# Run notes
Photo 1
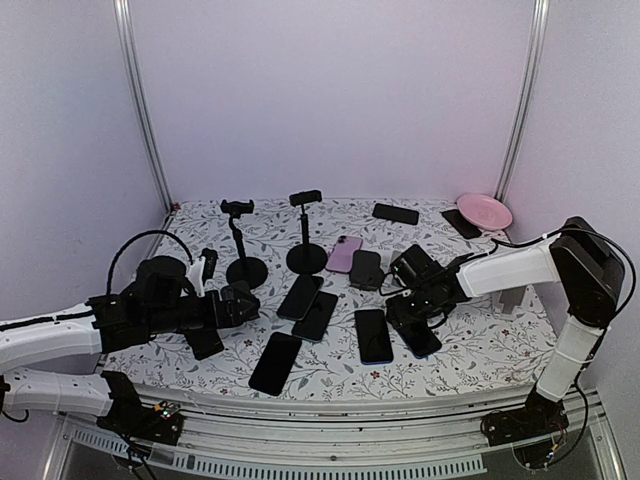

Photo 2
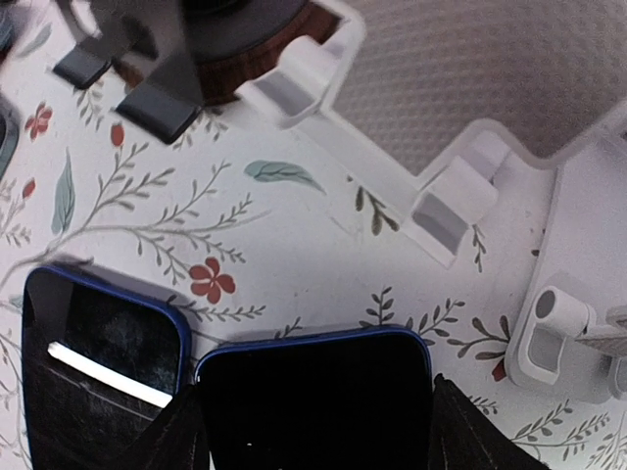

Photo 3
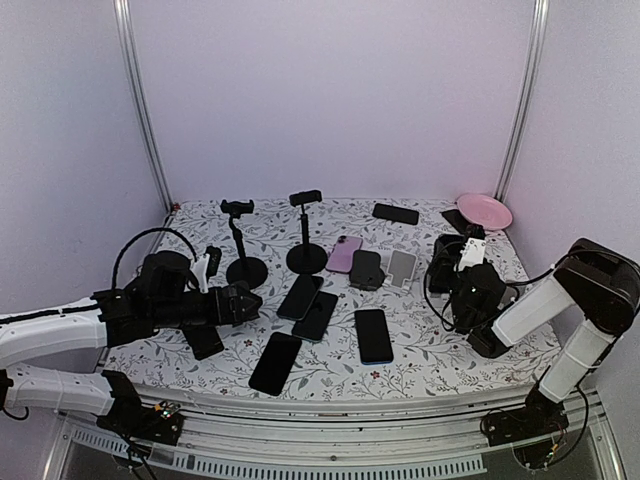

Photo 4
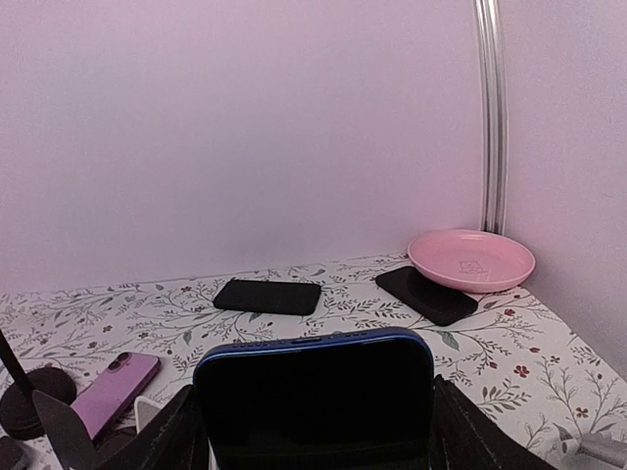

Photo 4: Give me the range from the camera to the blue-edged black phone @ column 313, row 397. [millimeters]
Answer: 87mm.
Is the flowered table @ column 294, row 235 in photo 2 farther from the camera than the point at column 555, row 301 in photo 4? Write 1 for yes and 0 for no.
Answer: 0
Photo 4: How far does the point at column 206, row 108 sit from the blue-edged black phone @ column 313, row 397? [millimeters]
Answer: 471mm.
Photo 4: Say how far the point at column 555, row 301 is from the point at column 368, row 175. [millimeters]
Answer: 350mm.
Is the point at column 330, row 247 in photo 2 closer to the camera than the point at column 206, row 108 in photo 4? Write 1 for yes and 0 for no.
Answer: 1
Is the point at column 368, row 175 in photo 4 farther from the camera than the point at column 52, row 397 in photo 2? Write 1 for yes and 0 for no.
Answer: 1
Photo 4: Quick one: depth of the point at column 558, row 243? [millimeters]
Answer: 385mm.
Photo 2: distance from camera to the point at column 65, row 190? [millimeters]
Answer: 100mm.
